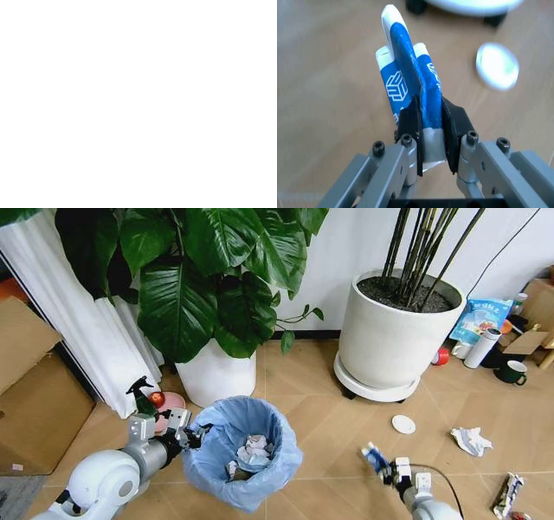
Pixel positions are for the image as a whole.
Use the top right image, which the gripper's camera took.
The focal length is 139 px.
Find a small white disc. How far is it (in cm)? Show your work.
Position in the image: (496, 65)
Endpoints: (475, 63), (519, 70)
Size in the image = √((519 - 475)² + (70 - 63)²) = 45 px
Actual size ≈ 11.7 cm
Depth = focal length · actual size / size in the image = 139 · 11.7 / 45 = 36.1 cm
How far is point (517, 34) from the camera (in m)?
0.429
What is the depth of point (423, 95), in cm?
11.9
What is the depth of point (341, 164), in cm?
25.0
